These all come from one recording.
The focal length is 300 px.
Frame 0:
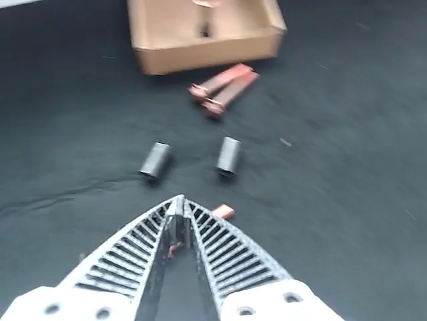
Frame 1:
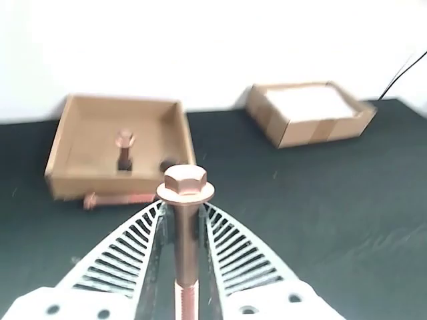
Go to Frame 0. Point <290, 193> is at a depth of 30 cm.
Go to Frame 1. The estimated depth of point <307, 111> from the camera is 64 cm.
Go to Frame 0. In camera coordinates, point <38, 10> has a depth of 51 cm.
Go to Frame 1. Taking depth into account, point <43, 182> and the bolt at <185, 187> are 41 cm apart.
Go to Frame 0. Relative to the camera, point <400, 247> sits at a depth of 26 cm.
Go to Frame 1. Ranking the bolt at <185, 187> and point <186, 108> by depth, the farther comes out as point <186, 108>.
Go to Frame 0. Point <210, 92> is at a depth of 38 cm.
